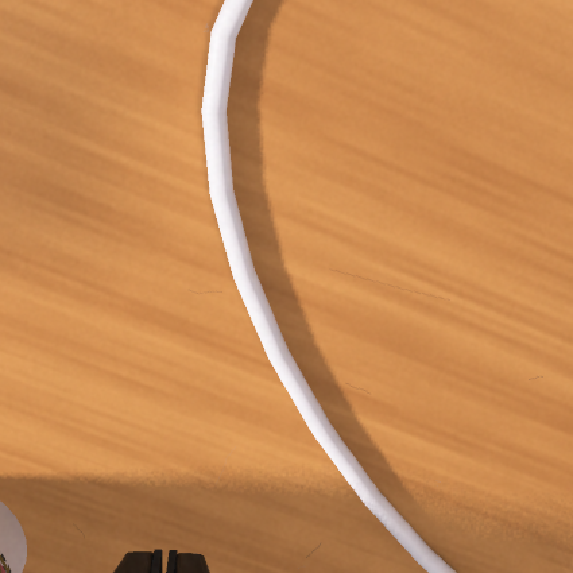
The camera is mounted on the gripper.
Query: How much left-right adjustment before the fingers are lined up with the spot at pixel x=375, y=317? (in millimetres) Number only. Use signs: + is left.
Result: -44
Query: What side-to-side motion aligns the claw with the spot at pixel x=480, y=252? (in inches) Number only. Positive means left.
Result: -3
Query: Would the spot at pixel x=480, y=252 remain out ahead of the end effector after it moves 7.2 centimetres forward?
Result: yes
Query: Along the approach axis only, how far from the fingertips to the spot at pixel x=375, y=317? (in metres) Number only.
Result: 0.12
